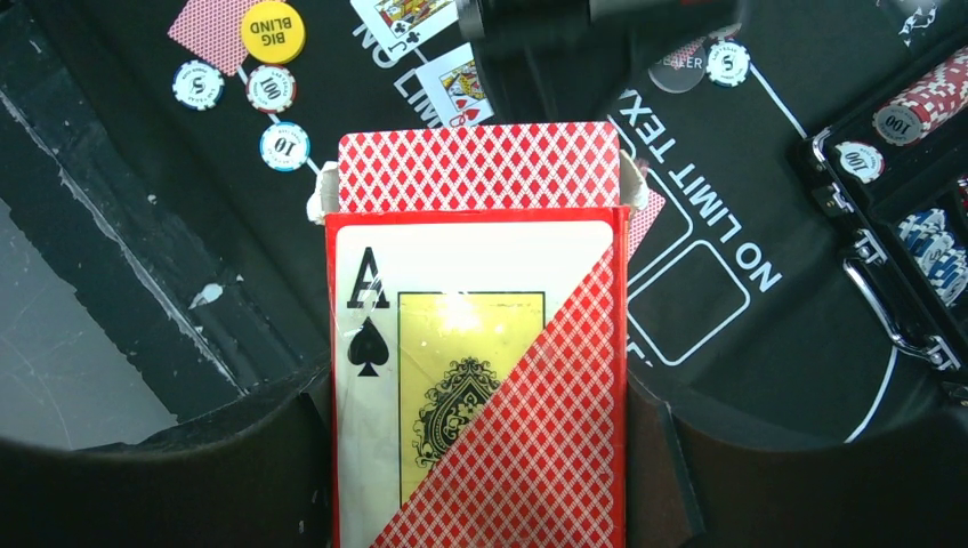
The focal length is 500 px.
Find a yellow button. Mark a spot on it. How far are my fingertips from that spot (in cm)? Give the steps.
Where the fingertips would meet: at (478, 342), depth ≈ 14.9 cm
Yellow button: at (273, 31), depth ≈ 39.8 cm
Forward = object depth − fingertip depth = 39.8 − 14.9 = 24.9 cm
Right of the fingertips ≈ -17.0 cm
Down from the fingertips ≈ -22.0 cm
Straight-line distance = √(forward² + right² + down²) = √(24.9² + (-17.0)² + (-22.0)²) = 37.3 cm
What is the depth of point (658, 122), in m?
0.417
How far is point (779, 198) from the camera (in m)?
0.422
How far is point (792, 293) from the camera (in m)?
0.422
